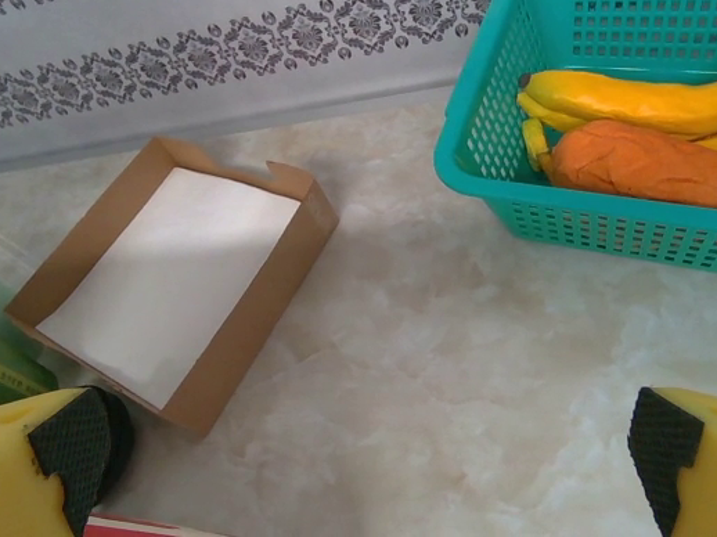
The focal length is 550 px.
Forward gap along the approach axis between gripper tips and the cardboard box at x=198, y=399, in cm?
21.6
Figure out whether the cardboard box at x=198, y=399 lies left or right of the hand.
left
